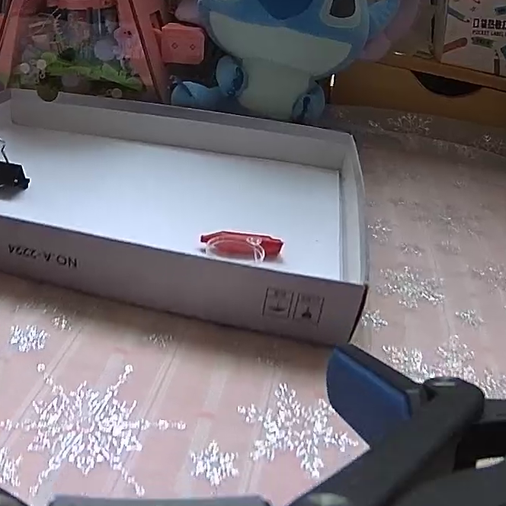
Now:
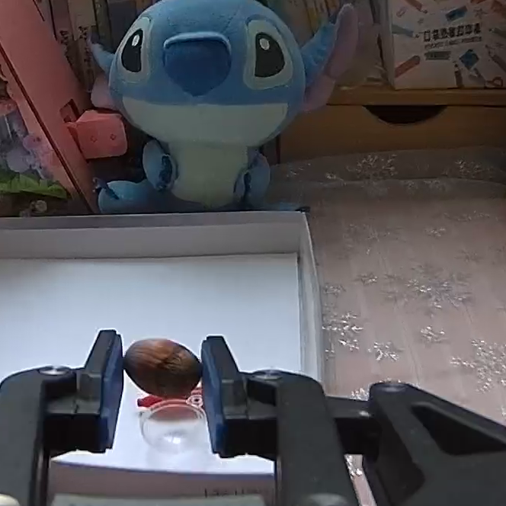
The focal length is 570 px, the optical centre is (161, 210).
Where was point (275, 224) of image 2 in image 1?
[326, 141]
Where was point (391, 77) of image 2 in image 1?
[438, 52]
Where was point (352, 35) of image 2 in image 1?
[413, 6]
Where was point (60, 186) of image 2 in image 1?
[138, 79]
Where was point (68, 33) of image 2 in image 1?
out of view
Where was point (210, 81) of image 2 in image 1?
[292, 10]
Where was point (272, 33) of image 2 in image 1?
out of view
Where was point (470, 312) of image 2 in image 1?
[482, 240]
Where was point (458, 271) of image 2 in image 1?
[475, 213]
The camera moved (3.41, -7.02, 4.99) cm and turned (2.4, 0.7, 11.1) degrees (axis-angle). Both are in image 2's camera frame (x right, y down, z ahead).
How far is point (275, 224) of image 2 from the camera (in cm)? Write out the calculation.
Match in image 1: (326, 141)
Lens distortion: too large to triangulate
Depth by eye ~ 39.3 cm
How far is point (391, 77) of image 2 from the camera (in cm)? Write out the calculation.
Match in image 1: (438, 52)
Lens distortion: too large to triangulate
Depth by eye ~ 47.6 cm
